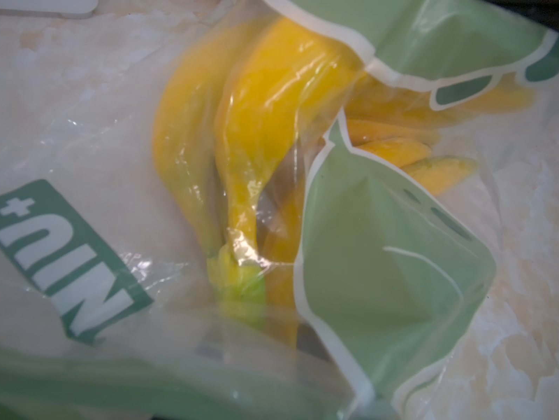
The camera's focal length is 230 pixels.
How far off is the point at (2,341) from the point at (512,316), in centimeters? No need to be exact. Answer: about 29 centimetres
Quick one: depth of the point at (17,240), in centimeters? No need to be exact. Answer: about 11 centimetres
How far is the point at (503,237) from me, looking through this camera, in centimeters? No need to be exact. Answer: about 20 centimetres
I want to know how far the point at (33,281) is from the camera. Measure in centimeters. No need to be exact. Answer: about 10 centimetres
